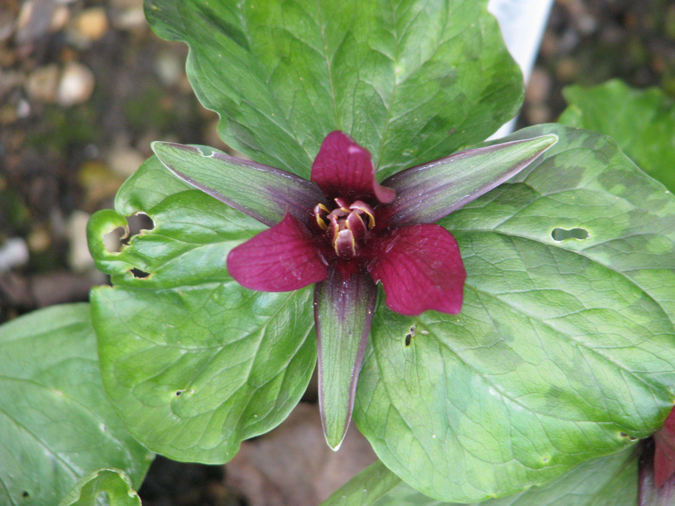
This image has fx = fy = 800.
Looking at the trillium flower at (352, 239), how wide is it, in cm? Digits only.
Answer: 6.4
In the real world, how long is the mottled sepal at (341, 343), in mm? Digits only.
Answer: 35
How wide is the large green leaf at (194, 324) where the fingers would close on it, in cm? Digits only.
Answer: 6.4
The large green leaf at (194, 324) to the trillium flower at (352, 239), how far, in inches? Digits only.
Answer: 1.6
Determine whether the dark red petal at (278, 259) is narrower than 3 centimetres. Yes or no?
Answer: Yes.
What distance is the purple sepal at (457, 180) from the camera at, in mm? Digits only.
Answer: 148
